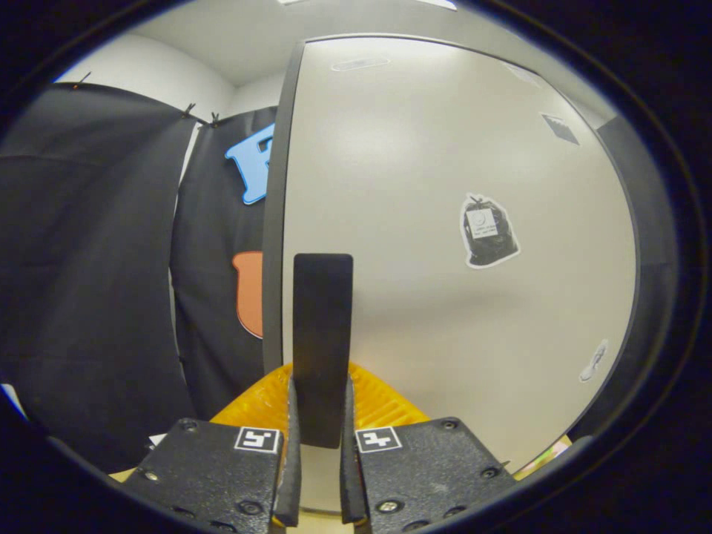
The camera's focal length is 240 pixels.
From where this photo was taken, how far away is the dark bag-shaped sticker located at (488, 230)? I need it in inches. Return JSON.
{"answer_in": 5.7}
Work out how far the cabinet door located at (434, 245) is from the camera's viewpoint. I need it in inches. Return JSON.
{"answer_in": 5.8}
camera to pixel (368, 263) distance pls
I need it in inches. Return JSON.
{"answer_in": 5.9}
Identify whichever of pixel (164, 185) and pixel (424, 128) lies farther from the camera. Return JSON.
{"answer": "pixel (164, 185)"}
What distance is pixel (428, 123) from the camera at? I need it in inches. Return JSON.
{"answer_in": 6.1}
